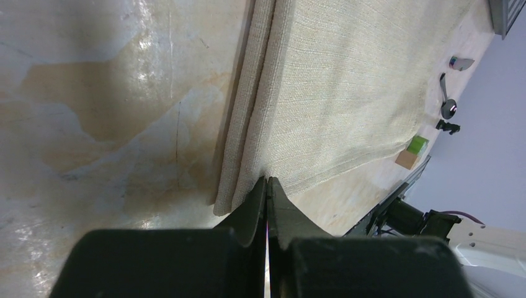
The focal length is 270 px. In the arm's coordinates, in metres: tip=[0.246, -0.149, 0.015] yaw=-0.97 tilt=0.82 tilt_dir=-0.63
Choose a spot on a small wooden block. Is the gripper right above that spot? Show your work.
Small wooden block: pixel (408, 158)
Going straight down, the gripper lands at: (259, 178)
Offset right in the image ~ 0.315 m
Offset up in the image ~ -0.153 m (measured in the arm's xy plane; from this camera angle, the point appears above the landing spot)
Image right, in the arm's axes = (cos(yaw), sin(yaw)) = (cos(-0.97), sin(-0.97)) = (0.565, -0.825)
Image up, in the arm's axes = (-sin(yaw), cos(yaw)) = (0.825, 0.565)
Move = offset right * image right + offset up * image up = 0.315 * (0.565, -0.825) + (-0.153) * (0.825, 0.565) = (0.052, -0.346) m
New position = tip + move = (0.246, -0.149) + (0.052, -0.346) = (0.298, -0.495) m
Distance to move = sqrt(0.052**2 + (-0.346)**2) = 0.350 m
Lined up (within 0.02 m)? 0.350 >= 0.02, so no
